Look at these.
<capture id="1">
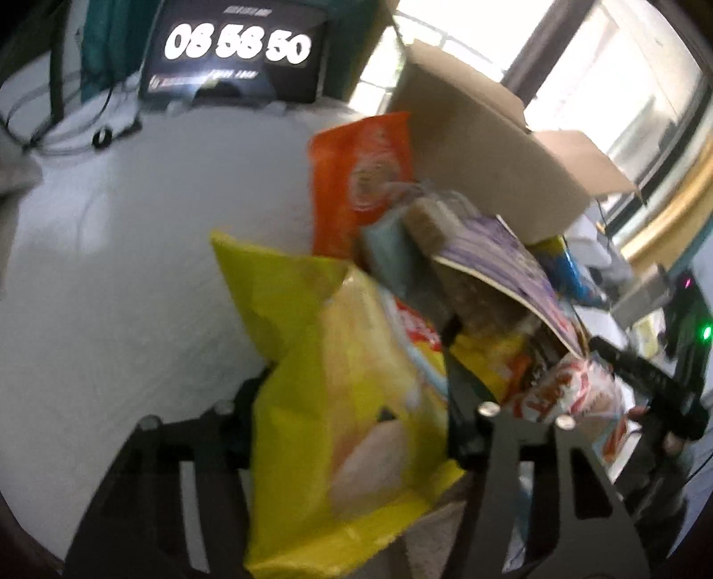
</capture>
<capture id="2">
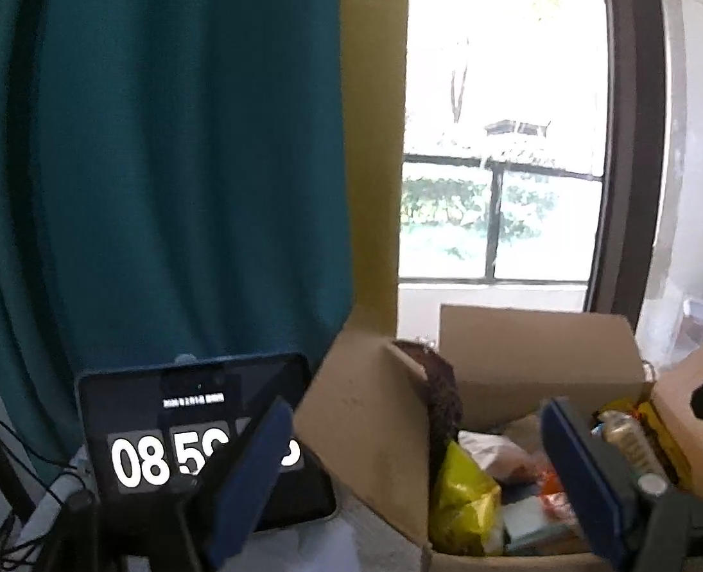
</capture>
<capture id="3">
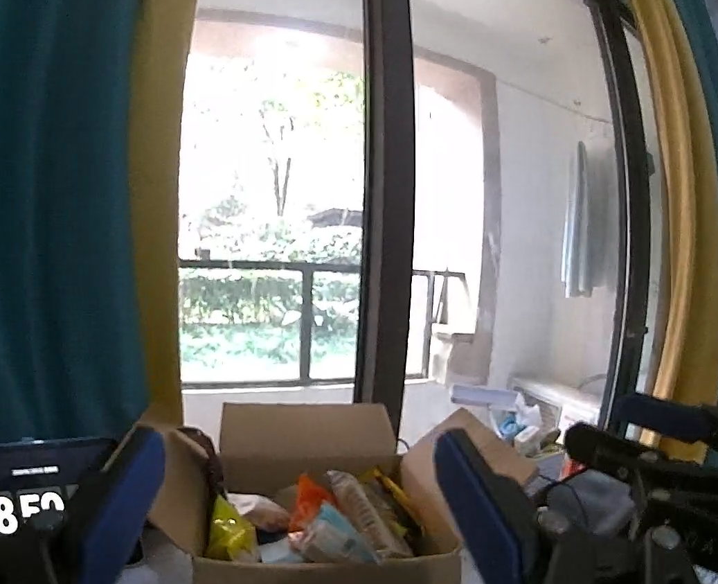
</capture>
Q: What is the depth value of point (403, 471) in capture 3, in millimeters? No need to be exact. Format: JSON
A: {"estimate_mm": 565}
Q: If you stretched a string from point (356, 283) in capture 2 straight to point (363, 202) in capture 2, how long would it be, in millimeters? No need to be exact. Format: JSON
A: {"estimate_mm": 77}
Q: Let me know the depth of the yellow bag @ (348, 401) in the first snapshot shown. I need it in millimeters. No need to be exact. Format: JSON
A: {"estimate_mm": 68}
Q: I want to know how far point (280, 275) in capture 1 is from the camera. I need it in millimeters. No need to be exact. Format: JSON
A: {"estimate_mm": 100}
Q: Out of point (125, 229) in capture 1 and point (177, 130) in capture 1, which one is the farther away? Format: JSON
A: {"estimate": "point (177, 130) in capture 1"}
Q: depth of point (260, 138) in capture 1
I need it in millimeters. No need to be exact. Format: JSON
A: {"estimate_mm": 244}
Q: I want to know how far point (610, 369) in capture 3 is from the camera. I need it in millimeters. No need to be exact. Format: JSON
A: {"estimate_mm": 1100}
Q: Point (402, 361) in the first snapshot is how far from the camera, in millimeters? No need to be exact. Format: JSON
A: {"estimate_mm": 81}
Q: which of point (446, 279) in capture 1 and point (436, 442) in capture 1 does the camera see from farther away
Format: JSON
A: {"estimate": "point (446, 279) in capture 1"}
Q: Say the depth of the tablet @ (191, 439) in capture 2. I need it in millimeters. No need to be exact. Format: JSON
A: {"estimate_mm": 333}
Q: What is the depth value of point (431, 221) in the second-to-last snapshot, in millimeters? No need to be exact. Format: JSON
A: {"estimate_mm": 1920}
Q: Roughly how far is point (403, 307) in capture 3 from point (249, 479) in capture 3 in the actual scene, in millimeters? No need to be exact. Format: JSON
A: {"estimate_mm": 369}
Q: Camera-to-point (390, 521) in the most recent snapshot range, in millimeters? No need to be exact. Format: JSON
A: {"estimate_mm": 431}
